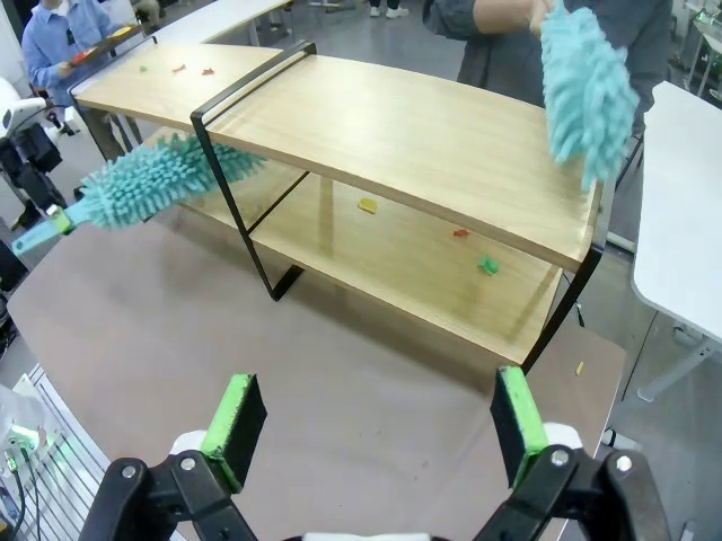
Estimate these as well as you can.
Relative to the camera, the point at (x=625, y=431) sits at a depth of 1.102 metres.
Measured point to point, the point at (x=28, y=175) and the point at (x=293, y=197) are 0.403 metres apart.
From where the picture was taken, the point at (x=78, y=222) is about 0.482 metres away.
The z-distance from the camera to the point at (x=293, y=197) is 0.593 metres.
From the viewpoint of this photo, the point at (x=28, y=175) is 0.418 metres away.
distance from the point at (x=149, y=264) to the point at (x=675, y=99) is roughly 1.679 metres
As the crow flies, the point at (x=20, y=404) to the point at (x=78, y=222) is 0.565 metres.
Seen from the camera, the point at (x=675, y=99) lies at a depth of 1.035 metres.
